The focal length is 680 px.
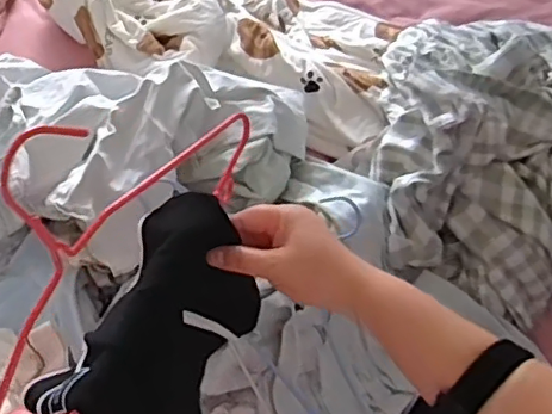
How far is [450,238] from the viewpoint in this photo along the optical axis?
1077 millimetres

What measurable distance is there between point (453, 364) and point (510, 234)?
1.951 feet

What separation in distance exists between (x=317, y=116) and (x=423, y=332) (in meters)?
0.755

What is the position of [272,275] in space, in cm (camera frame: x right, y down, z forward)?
(-0.6, 5.1, 52.8)

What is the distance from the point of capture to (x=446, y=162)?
39.40 inches

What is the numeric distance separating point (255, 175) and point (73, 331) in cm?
34.7

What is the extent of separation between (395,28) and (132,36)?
55.4 centimetres

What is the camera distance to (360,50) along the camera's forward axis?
4.296ft

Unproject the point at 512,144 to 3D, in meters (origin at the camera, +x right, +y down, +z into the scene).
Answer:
(0.342, -0.095, 1.073)

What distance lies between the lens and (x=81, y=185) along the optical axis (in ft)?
2.947

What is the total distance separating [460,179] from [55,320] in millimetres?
616

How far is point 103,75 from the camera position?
1.085 m

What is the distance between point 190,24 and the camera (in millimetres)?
1187

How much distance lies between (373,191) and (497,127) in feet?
0.697

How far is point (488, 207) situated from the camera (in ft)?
3.419

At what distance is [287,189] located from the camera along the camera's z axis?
1062 millimetres

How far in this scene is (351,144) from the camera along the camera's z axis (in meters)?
1.206

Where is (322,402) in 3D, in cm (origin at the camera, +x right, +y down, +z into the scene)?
(5.7, 26.7, 97.3)
